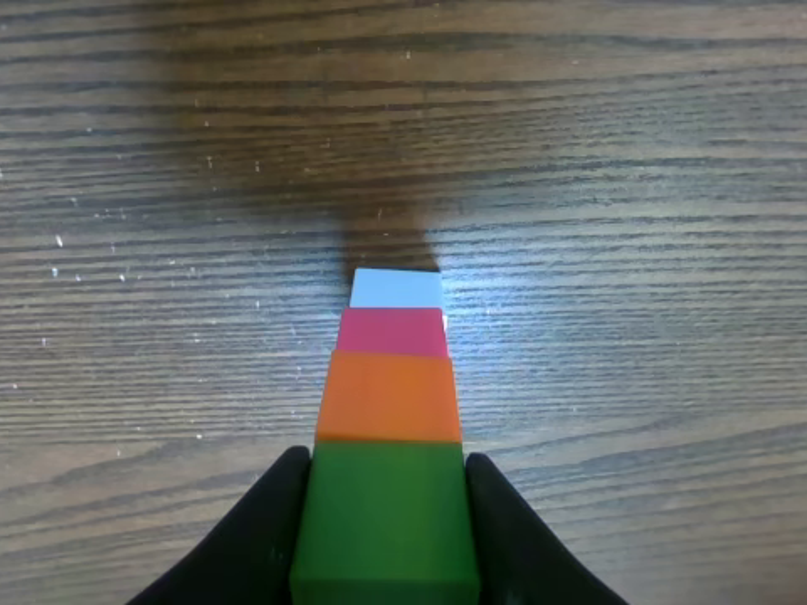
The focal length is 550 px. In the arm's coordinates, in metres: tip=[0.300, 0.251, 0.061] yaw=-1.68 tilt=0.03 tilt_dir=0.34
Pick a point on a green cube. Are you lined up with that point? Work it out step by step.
Green cube: at (385, 538)
Where the gripper would land: (392, 295)
Error right in the image ≈ 0.000 m
Error up in the image ≈ 0.010 m, ignoring height (the point only appears below the landing spot because of the viewpoint)
Image right, in the arm's axes = (cos(yaw), sin(yaw)) = (cos(-1.68), sin(-1.68)) = (-0.109, -0.994)
Image up, in the arm's axes = (-sin(yaw), cos(yaw)) = (0.994, -0.109)
Move = error right · image right + error up · image up = 0.000 · (-0.109, -0.994) + 0.010 · (0.994, -0.109) = (0.010, -0.001) m
New position = tip + move = (0.300, 0.251) + (0.010, -0.001) = (0.310, 0.250) m
Distance to move = √(0.010² + (-0.001)²) = 0.010 m
Lined up (within 0.02 m)? 0.010 < 0.02, so yes
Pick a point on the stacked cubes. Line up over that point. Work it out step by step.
Stacked cubes: at (385, 404)
Where the gripper would land: (392, 295)
Error right in the image ≈ 0.000 m
Error up in the image ≈ 0.011 m, ignoring height (the point only appears below the landing spot because of the viewpoint)
Image right, in the arm's axes = (cos(yaw), sin(yaw)) = (cos(-1.68), sin(-1.68)) = (-0.109, -0.994)
Image up, in the arm's axes = (-sin(yaw), cos(yaw)) = (0.994, -0.109)
Move = error right · image right + error up · image up = 0.000 · (-0.109, -0.994) + 0.011 · (0.994, -0.109) = (0.011, -0.001) m
New position = tip + move = (0.300, 0.251) + (0.011, -0.001) = (0.311, 0.250) m
Distance to move = √(0.011² + (-0.001)²) = 0.011 m
Lined up before moving (within 0.02 m)? 0.011 < 0.02, so yes
